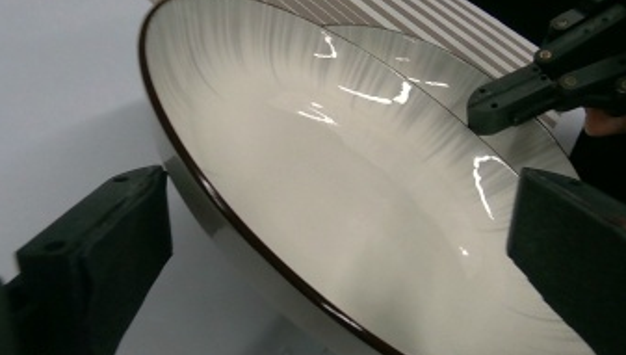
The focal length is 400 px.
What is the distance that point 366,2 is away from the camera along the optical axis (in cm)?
34.6

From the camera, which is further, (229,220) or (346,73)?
(346,73)

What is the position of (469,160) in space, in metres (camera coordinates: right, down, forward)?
(0.081, -0.009, 0.211)

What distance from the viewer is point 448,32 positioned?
0.362 meters

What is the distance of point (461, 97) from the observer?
24.0 cm

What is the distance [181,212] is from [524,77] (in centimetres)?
18.7

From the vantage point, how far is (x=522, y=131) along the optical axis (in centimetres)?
21.6

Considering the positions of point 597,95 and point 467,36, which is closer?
point 597,95

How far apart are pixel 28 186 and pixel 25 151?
0.062 ft

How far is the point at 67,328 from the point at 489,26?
0.438m

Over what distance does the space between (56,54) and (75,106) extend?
0.039 m

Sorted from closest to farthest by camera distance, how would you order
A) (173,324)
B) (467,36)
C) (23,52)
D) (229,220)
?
(229,220), (173,324), (23,52), (467,36)

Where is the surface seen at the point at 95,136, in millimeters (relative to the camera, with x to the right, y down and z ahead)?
(-102, -19, 185)

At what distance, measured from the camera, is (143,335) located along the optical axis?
0.467 ft

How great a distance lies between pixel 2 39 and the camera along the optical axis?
20.0 cm

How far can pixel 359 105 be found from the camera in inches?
8.53

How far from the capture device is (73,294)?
59mm

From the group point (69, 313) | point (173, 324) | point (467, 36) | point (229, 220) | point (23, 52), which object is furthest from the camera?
point (467, 36)

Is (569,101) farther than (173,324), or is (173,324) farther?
(569,101)

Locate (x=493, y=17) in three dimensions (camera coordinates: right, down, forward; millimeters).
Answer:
(188, -167, 421)

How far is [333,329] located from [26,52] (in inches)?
8.42

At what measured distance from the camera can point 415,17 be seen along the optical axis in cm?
35.7

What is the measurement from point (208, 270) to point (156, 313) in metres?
0.025
